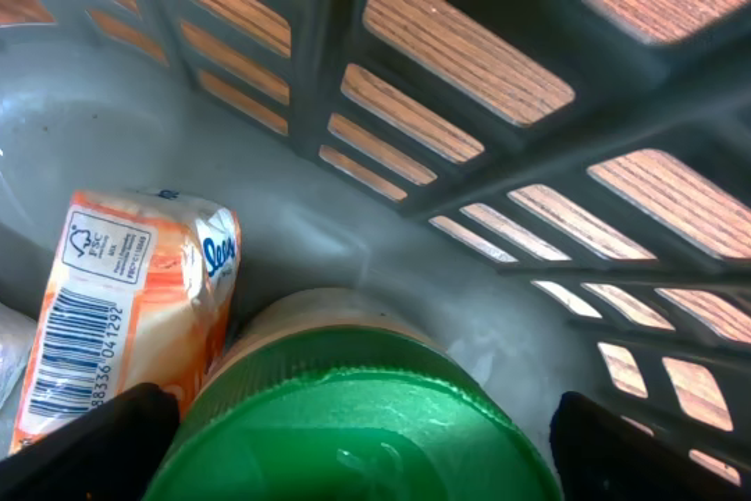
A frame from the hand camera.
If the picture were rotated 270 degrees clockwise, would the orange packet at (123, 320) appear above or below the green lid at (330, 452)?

below

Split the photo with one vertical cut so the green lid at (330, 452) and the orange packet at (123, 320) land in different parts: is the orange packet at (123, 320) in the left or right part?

left

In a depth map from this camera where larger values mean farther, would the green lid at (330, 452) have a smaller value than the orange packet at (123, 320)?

yes

